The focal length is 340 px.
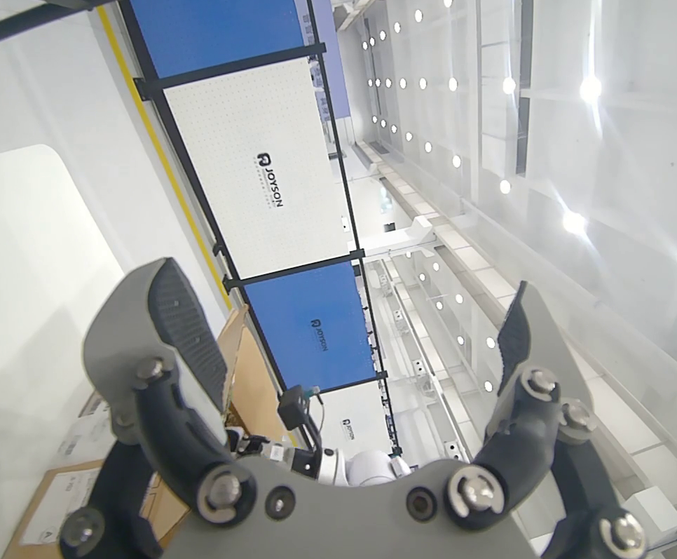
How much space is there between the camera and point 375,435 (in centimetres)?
422.8

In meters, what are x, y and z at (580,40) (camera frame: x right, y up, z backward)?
(2.454, 2.432, -3.074)

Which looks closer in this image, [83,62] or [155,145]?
[83,62]

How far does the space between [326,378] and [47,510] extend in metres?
3.489

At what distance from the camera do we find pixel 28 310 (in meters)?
0.402

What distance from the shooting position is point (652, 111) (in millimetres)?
2695

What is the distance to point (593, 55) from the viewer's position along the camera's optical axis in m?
2.997

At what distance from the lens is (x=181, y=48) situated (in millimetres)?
2111

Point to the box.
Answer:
(54,521)

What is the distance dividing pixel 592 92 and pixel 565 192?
1209mm

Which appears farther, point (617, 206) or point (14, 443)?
point (617, 206)

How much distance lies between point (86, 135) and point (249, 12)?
1.273 m

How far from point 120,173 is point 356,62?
23.548 ft

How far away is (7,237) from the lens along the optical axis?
391mm

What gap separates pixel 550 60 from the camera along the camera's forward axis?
349.2 centimetres

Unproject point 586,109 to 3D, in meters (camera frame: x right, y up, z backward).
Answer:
(2.642, 1.815, -3.307)

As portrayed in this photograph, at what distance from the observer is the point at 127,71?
2.070 m

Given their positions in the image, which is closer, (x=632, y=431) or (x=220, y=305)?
(x=220, y=305)
